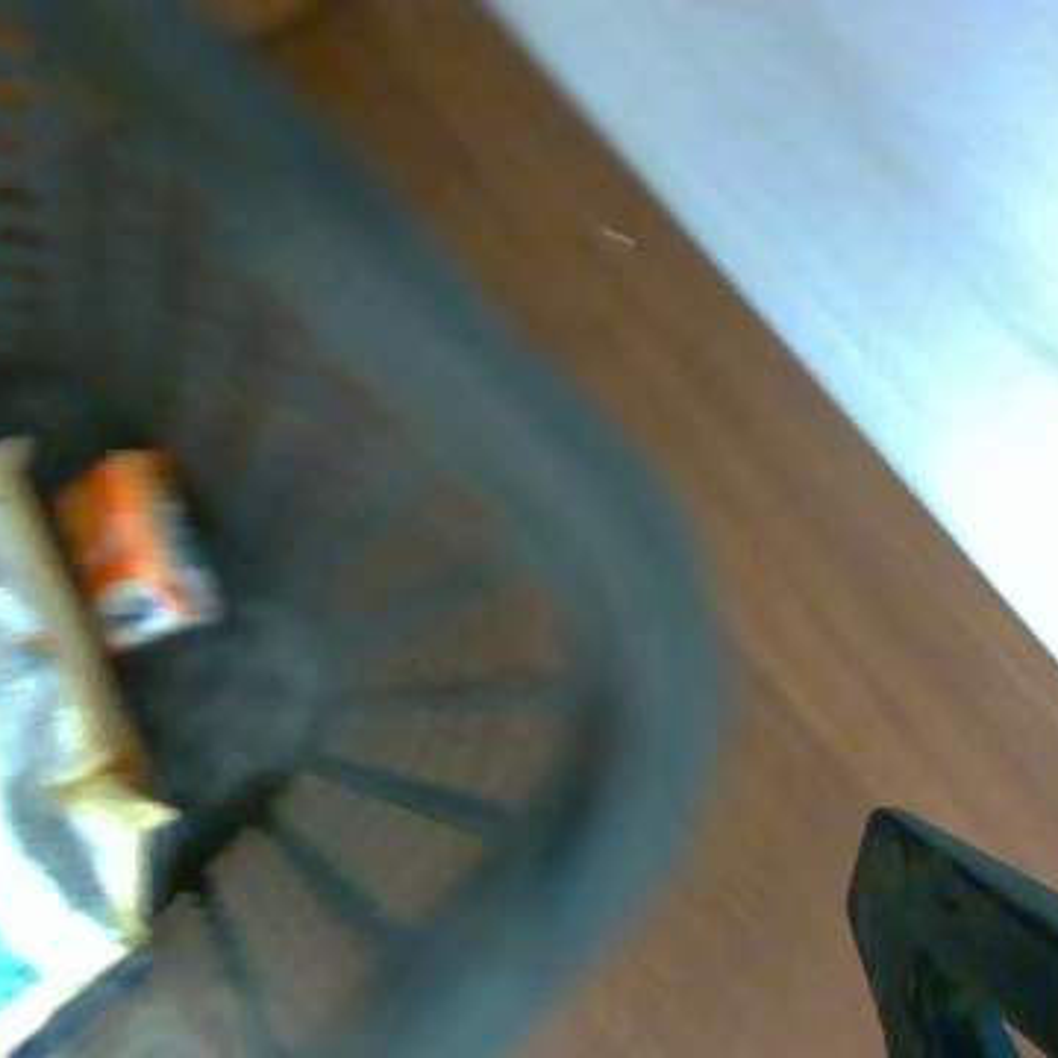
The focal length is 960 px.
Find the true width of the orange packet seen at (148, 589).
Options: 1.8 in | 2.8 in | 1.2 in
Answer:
1.8 in
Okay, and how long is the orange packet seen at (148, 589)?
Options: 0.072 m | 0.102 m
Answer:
0.072 m
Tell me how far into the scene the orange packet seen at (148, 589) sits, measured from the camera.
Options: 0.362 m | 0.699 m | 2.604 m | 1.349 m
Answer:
0.362 m
